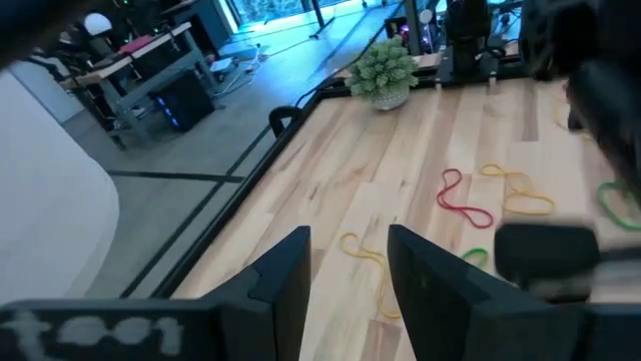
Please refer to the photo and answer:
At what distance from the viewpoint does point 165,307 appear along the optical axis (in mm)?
35

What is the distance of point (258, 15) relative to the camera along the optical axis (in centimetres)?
531.8

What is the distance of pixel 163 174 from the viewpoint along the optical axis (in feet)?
9.360

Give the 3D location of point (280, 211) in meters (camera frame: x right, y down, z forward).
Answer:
(-0.074, 0.048, 0.576)

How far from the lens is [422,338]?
80mm

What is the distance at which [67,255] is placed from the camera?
0.207 meters

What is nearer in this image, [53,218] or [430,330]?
[430,330]

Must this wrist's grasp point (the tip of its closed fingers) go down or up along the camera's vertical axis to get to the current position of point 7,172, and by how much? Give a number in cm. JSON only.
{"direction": "up", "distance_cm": 2.5}

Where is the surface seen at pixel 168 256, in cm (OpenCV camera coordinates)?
(-94.4, 44.2, 197.7)

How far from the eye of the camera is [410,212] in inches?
18.82

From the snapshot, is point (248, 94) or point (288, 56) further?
point (288, 56)

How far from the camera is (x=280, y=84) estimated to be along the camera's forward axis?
11.915 ft

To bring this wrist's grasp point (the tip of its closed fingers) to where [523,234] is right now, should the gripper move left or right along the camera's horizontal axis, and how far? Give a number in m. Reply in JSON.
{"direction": "right", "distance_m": 0.084}

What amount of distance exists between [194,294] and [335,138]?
0.405 m

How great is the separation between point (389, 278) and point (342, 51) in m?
3.786

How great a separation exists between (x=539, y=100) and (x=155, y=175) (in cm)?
298.5

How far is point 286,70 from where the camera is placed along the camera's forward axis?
3.932 meters

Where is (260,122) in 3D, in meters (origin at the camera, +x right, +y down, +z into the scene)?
(-0.577, -0.570, 3.029)

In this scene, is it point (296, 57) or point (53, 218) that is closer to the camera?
point (53, 218)

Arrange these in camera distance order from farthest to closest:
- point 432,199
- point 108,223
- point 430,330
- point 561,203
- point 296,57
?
point 296,57
point 432,199
point 561,203
point 108,223
point 430,330

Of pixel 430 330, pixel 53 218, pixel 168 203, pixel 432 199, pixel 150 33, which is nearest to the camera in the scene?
pixel 430 330

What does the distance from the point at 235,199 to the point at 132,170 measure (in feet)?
9.999

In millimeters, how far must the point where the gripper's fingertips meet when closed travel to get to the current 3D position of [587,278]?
104

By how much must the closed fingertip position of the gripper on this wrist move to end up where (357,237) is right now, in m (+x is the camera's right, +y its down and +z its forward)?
(0.040, 0.059, 0.366)

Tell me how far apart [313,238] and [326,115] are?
0.391m

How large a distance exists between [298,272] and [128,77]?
13.271 ft

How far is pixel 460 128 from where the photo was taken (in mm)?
590
